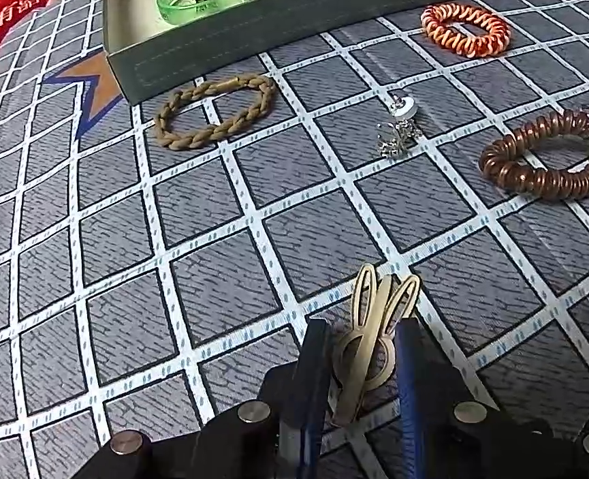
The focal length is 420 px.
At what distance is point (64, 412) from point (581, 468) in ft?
0.509

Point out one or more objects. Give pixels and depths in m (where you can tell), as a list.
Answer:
- grey tray [319,21]: 0.222 m
- orange coil tie [466,31]
- silver charm [401,130]: 0.172 m
- brown braided band [215,112]
- copper coil tie [545,166]
- beige rabbit-shaped hair clip [372,300]: 0.135 m

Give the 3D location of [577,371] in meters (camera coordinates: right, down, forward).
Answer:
(0.088, 0.044, 0.108)

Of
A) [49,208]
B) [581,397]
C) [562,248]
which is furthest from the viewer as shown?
[49,208]

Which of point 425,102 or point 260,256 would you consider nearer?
point 260,256

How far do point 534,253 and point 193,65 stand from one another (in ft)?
0.631

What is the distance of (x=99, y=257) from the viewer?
162 millimetres

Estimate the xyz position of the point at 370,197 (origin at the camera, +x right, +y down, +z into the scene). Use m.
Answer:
(0.029, -0.016, 0.158)

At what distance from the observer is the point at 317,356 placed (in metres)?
0.101

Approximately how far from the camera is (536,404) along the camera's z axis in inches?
4.17

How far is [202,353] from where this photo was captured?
13.4 centimetres

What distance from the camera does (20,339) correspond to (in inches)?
5.76

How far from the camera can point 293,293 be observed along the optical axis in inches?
5.55

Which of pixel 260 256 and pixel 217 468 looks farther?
pixel 260 256

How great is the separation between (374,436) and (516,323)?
59 millimetres

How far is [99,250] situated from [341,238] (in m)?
0.101

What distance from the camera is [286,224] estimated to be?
0.514ft

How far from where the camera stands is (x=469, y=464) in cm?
6.5
